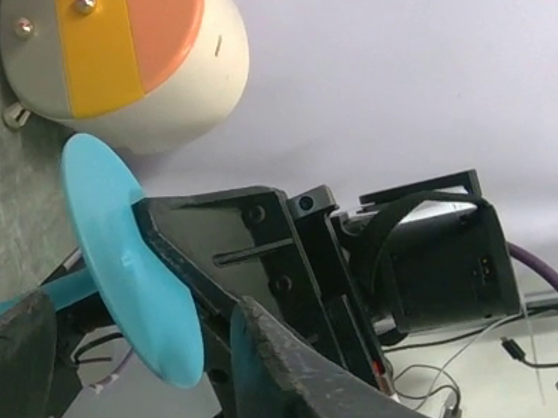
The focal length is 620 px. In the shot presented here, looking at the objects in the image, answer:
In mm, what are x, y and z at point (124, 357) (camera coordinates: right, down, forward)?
(-196, 190, 759)

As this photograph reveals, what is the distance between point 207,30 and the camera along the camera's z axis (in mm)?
603

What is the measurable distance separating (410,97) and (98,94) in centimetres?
43.6

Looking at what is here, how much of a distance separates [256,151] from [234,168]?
0.142 feet

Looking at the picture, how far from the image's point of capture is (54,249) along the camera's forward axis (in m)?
0.675

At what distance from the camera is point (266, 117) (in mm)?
871

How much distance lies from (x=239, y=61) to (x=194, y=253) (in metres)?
0.536

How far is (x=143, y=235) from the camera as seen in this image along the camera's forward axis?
0.180m

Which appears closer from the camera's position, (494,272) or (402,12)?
(494,272)

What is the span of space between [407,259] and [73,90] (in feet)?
1.363

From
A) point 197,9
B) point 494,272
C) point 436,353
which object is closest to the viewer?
point 494,272

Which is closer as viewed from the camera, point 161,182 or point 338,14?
point 338,14

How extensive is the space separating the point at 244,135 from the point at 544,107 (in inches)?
15.26

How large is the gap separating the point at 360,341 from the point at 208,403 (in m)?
0.818

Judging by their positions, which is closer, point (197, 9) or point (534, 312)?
point (197, 9)

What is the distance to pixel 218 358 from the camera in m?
0.214

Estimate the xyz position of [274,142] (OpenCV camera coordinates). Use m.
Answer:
(-0.010, -0.093, 0.887)

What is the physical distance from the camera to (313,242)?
26.7 cm

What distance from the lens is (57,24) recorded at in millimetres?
608

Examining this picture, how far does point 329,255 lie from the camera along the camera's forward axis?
0.265 m

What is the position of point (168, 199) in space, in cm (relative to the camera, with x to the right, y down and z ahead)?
(-3.6, -0.3, 19.5)

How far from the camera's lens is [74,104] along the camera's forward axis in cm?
59.7

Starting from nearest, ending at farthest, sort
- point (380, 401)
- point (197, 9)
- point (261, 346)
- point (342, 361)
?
point (380, 401), point (261, 346), point (342, 361), point (197, 9)
